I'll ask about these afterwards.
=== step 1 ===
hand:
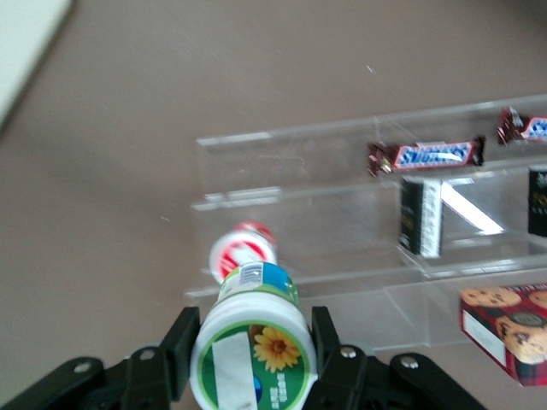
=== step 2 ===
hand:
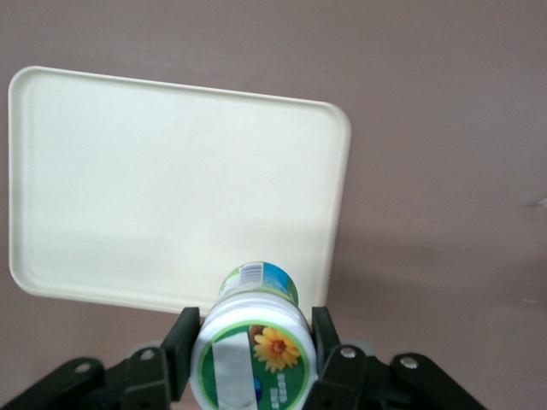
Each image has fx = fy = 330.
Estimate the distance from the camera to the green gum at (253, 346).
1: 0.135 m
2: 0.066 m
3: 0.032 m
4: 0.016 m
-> 1
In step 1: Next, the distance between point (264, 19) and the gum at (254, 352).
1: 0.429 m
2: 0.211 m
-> 1
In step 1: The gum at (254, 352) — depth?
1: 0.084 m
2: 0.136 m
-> 2
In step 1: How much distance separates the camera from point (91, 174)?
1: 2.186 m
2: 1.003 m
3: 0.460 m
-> 3
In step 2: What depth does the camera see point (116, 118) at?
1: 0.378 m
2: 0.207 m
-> 1
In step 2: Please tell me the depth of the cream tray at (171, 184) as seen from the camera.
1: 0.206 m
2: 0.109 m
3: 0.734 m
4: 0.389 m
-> 4
